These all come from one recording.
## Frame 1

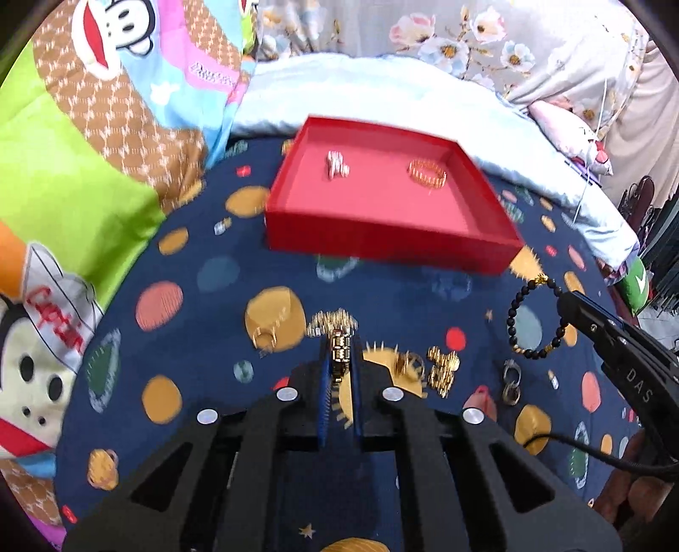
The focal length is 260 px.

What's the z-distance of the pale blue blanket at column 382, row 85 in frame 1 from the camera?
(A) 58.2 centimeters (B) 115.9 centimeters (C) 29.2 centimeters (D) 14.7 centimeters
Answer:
A
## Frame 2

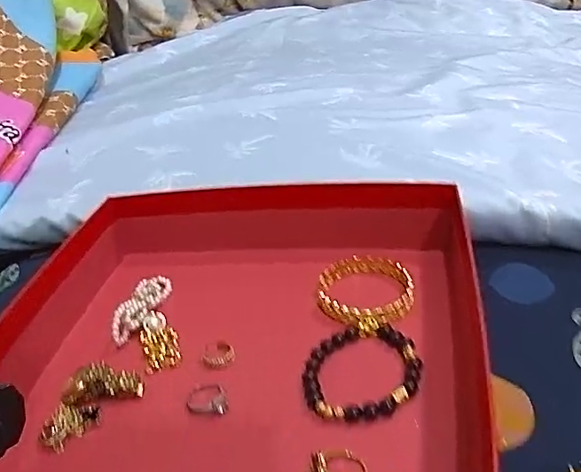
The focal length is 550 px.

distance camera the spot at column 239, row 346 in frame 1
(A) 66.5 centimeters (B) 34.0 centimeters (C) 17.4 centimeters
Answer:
C
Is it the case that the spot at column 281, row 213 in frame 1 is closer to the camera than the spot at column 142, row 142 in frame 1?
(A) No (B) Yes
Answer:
B
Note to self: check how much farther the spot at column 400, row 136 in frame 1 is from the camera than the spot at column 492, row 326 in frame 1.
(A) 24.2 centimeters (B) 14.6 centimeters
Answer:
B
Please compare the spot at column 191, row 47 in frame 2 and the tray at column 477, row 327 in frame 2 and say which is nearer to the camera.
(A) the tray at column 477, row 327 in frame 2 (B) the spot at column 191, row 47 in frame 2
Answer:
A
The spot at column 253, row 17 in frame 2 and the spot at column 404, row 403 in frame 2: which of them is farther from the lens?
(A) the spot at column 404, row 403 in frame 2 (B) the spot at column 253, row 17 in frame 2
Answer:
B
